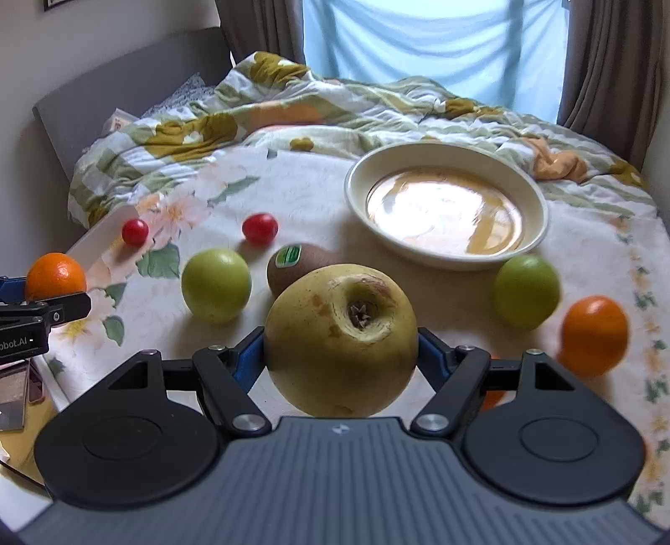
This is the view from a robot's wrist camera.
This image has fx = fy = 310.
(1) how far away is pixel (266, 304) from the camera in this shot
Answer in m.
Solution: 0.233 metres, roughly.
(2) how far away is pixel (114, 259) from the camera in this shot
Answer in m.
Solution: 0.284 metres, roughly.
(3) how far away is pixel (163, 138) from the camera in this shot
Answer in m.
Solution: 0.849 metres, roughly.
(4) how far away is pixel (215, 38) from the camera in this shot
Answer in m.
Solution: 1.263 metres, roughly.
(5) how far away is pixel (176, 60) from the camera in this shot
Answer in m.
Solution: 1.107 metres, roughly.
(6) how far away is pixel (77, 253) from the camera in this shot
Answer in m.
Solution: 0.252 metres, roughly.
